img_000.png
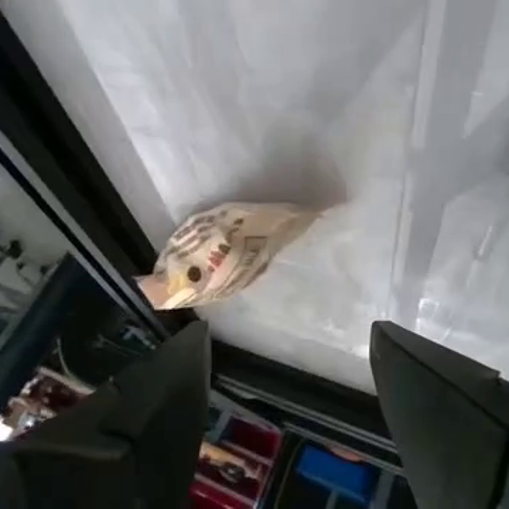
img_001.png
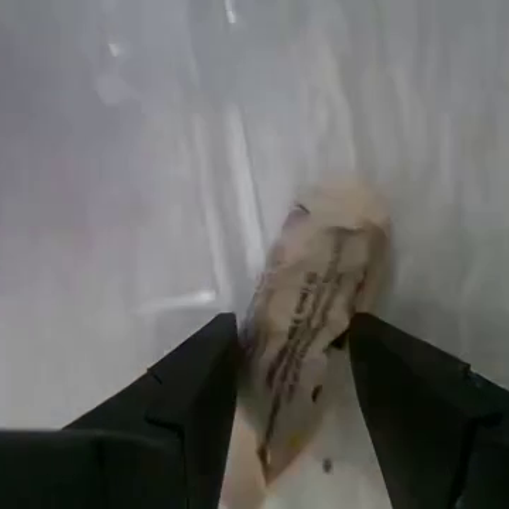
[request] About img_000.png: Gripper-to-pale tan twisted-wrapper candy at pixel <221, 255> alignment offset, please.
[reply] 1.9cm left, 1.9cm up
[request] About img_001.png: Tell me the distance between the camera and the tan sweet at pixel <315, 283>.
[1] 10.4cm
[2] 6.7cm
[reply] 1
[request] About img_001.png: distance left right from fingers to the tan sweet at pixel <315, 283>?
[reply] 0.3cm right
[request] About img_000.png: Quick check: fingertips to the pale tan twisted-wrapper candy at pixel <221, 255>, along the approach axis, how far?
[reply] 0.7cm
